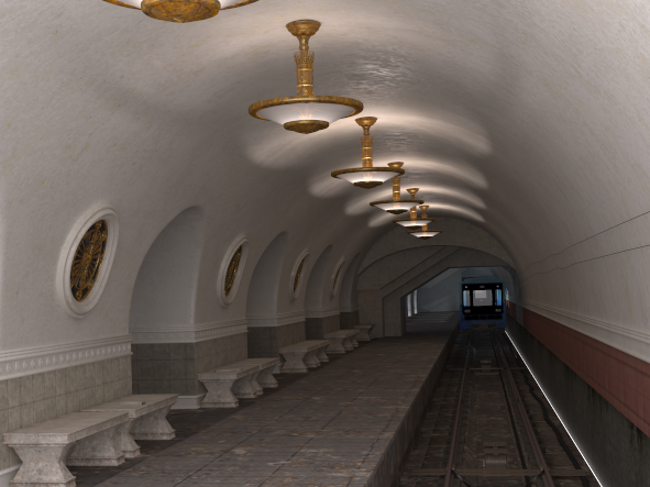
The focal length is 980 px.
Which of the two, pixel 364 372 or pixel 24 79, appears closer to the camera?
pixel 24 79

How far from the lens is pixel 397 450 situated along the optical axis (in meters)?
11.6

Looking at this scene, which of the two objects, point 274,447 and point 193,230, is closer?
point 274,447

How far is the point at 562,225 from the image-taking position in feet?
43.3

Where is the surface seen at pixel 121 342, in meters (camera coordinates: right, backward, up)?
(-2.38, -11.32, -1.16)

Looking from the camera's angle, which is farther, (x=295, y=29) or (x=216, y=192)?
(x=216, y=192)

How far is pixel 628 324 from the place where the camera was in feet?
31.4

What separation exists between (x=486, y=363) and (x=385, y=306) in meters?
4.64

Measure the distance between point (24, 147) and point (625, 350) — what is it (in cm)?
598

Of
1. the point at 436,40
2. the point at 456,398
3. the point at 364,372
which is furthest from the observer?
the point at 456,398

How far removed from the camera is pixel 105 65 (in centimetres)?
788

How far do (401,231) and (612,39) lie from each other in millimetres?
27030

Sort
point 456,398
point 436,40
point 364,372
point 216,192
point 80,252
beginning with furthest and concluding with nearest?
point 456,398, point 364,372, point 216,192, point 80,252, point 436,40

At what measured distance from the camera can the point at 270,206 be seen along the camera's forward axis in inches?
645

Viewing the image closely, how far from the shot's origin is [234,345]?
54.7 feet

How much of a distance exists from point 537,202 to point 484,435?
5.83 metres

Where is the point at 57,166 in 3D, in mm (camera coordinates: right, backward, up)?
(-2364, -8593, 679)

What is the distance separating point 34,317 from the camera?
29.9 feet

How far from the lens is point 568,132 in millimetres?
8530

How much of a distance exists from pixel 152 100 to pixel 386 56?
7.65ft

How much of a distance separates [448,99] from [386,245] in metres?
21.6

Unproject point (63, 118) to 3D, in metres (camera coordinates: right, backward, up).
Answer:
(-2.18, -8.10, 1.04)

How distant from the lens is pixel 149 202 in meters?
11.2
